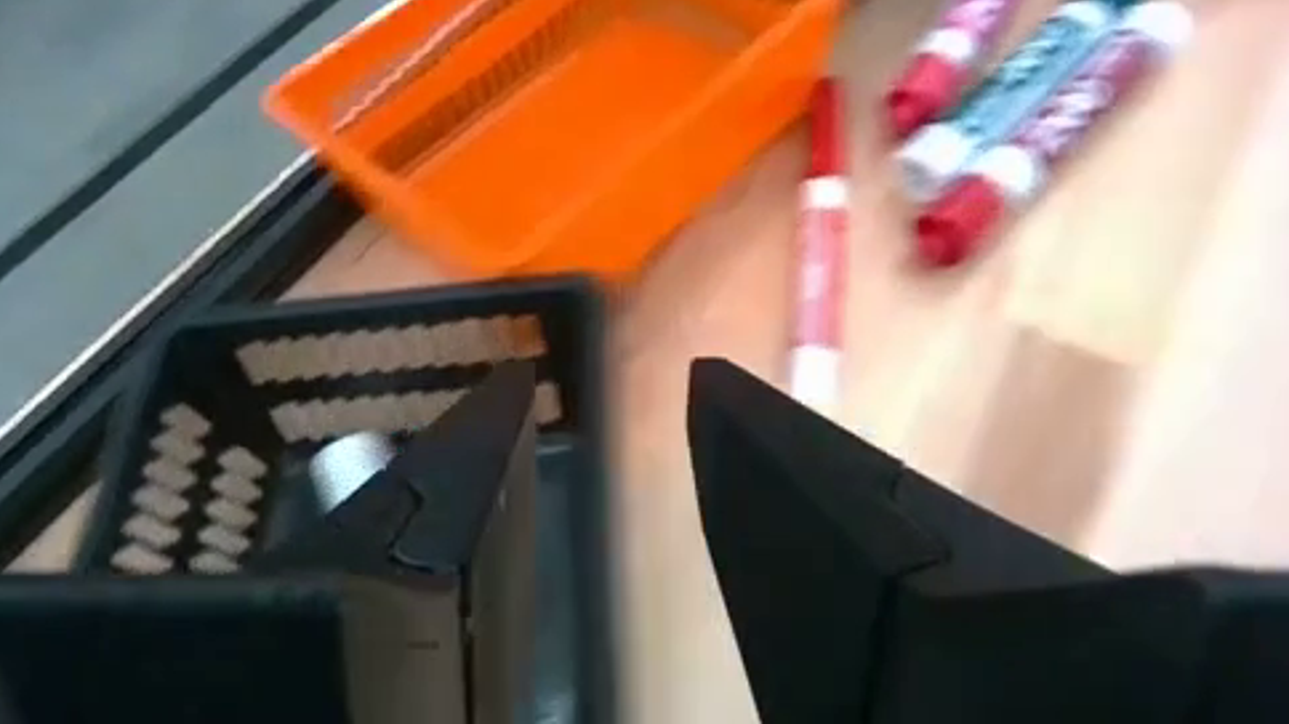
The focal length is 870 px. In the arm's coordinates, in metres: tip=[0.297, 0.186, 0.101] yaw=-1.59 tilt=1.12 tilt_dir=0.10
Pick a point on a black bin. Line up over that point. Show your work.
Black bin: pixel (283, 464)
Going straight down, the gripper lands at: (708, 677)
Gap right in the image ≈ -0.104 m
Gap up in the image ≈ 0.055 m
Image right, in the arm's axes = (cos(yaw), sin(yaw)) = (cos(-1.59), sin(-1.59)) = (-0.019, -1.000)
Image up, in the arm's axes = (-sin(yaw), cos(yaw)) = (1.000, -0.019)
Move = gap right * image right + gap up * image up = -0.104 * (-0.019, -1.000) + 0.055 * (1.000, -0.019) = (0.057, 0.103) m
Goal = tip + move = (0.297, 0.186) + (0.057, 0.103) = (0.354, 0.289) m
Length of the move = sqrt(0.057^2 + 0.103^2) = 0.118 m
Lined up before the move (within 0.02 m)? 0.118 >= 0.02, so no
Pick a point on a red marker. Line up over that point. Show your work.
Red marker: pixel (818, 243)
Going straight down, the gripper lands at: (708, 677)
Gap right in the image ≈ 0.047 m
Gap up in the image ≈ 0.109 m
Image right, in the arm's axes = (cos(yaw), sin(yaw)) = (cos(-1.59), sin(-1.59)) = (-0.019, -1.000)
Image up, in the arm's axes = (-sin(yaw), cos(yaw)) = (1.000, -0.019)
Move = gap right * image right + gap up * image up = 0.047 * (-0.019, -1.000) + 0.109 * (1.000, -0.019) = (0.108, -0.049) m
Goal = tip + move = (0.297, 0.186) + (0.108, -0.049) = (0.405, 0.137) m
Length of the move = sqrt(0.108^2 + (-0.049)^2) = 0.119 m
Lined up before the move (within 0.02 m)? 0.119 >= 0.02, so no
